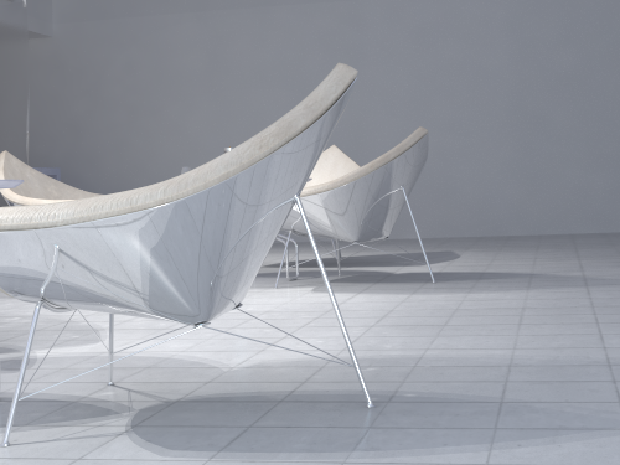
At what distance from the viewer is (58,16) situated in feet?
33.7

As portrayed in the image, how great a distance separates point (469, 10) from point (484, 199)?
5.40 feet

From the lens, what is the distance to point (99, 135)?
10251mm

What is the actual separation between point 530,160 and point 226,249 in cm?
750

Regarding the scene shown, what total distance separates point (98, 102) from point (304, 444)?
8513 mm

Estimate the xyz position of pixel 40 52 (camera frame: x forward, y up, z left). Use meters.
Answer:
(10.35, 1.71, 2.56)

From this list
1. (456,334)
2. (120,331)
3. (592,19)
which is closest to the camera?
(456,334)

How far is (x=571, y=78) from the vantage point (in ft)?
30.5

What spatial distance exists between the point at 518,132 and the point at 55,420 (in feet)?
24.5

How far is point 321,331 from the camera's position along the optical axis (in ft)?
12.2

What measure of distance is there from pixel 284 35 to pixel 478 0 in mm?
1751

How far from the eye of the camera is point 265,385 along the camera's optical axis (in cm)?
277

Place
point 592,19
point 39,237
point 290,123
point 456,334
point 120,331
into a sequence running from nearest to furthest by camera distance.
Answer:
point 39,237 → point 290,123 → point 456,334 → point 120,331 → point 592,19

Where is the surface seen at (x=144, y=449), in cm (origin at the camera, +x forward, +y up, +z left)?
(213, -41, 31)

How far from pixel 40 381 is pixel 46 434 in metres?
0.69

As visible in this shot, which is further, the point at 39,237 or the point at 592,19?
the point at 592,19

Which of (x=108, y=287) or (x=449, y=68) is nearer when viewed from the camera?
(x=108, y=287)

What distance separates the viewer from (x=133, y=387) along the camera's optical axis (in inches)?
111

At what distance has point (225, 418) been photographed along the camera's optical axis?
2.38m

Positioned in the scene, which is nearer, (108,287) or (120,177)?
(108,287)

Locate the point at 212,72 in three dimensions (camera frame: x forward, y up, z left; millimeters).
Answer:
(9987, 1463, 891)

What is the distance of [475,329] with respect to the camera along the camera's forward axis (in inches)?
143

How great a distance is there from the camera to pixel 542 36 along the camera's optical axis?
9330 millimetres
